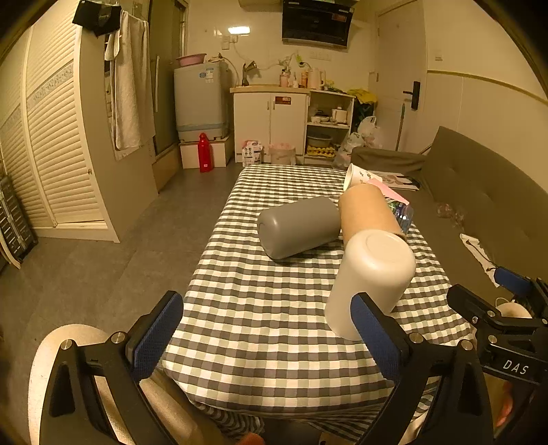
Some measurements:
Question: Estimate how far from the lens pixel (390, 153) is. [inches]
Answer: 44.1 inches, roughly.

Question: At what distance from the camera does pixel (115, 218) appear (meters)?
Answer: Pixel (115, 218) sits about 1.032 meters away.

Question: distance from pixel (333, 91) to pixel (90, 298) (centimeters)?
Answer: Around 254.9 centimeters, point to point.

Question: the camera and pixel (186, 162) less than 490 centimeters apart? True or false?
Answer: true

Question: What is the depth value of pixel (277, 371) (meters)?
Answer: That's 0.167 meters.

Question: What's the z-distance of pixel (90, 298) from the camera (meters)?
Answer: Maybe 0.733 meters.

